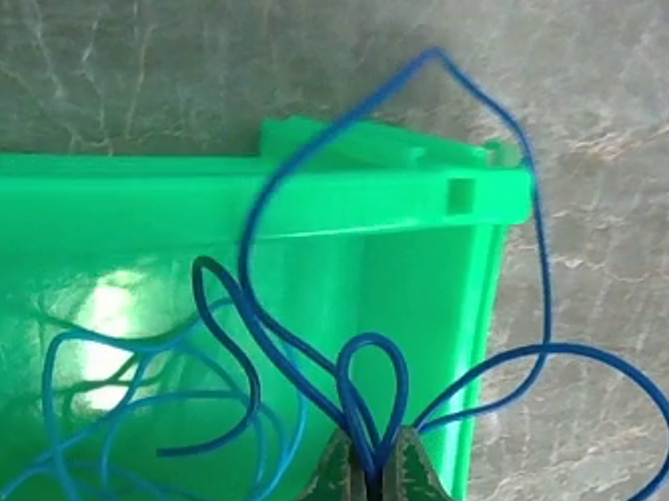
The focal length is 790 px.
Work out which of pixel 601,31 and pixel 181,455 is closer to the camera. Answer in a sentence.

Depth-wise, of pixel 601,31 and pixel 181,455, the nearer is pixel 181,455.

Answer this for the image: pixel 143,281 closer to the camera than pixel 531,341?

Yes.

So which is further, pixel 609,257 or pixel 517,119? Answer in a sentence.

In this photo, of pixel 609,257 and pixel 517,119, the more distant one is pixel 609,257.

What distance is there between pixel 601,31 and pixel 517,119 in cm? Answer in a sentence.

Pixel 517,119 lies at a distance from pixel 601,31 of about 4.1 cm.

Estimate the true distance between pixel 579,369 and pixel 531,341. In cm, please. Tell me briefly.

Straight-line distance, pixel 579,369 to pixel 531,341: 3.2 cm.

